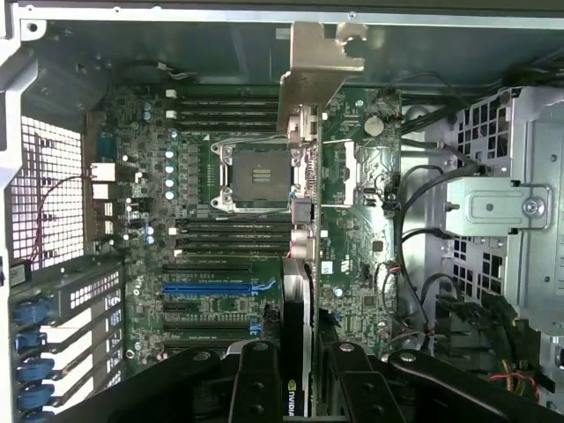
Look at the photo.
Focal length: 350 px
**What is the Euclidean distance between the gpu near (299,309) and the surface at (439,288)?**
296 mm.

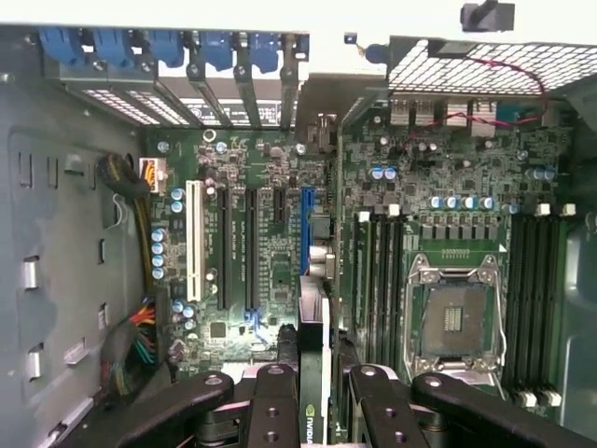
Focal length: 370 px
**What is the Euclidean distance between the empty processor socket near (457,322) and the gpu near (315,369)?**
200 mm.

